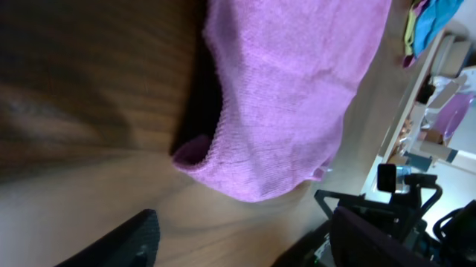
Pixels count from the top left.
(1) Is the gripper going to be short of the cloth at (x=293, y=47) even after moving 6cm in the direction it points?
Solution: yes
(2) What left-right shift would put the TCP in line with the cloth at (x=293, y=47)?
Solution: right by 4.1cm
(3) Vertically, in the gripper's view, how far is the cloth at (x=293, y=47) from the jaws' center line?
Solution: up by 5.0cm
